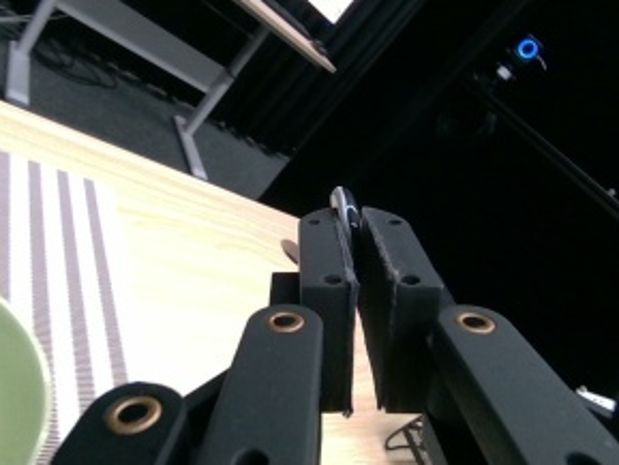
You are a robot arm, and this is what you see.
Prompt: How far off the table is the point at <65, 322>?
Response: Its height is 0.0 centimeters.

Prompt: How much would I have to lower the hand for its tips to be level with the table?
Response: I'd estimate 20.5 centimeters.

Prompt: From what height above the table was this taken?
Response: It's 24.1 centimeters up.

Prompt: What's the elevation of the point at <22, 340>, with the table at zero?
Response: Its height is 6.4 centimeters.

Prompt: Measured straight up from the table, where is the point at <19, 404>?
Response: It's 5.3 centimeters up.

